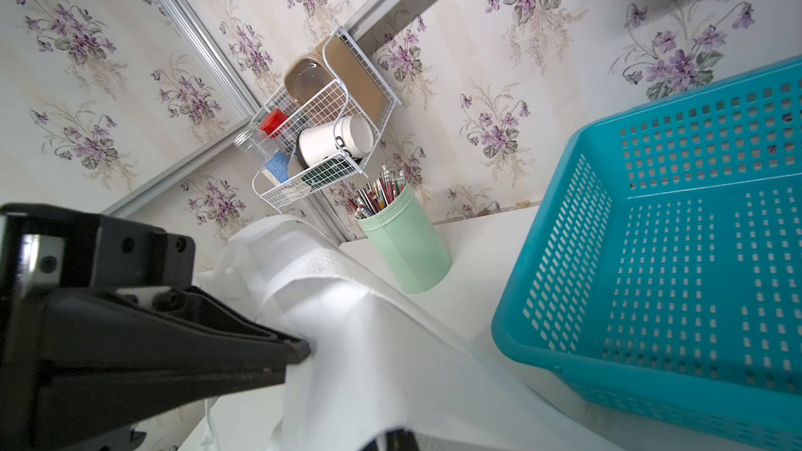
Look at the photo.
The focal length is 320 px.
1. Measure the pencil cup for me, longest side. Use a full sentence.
The object referred to as the pencil cup is roughly 15.1 centimetres long.
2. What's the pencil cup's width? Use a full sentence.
Measured across, the pencil cup comes to 9.6 centimetres.
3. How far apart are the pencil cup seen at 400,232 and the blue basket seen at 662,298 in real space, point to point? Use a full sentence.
In the real scene, the pencil cup seen at 400,232 and the blue basket seen at 662,298 are separated by 30.9 centimetres, point to point.
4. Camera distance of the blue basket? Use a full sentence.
From where the picture was taken, the blue basket is about 30.6 centimetres away.
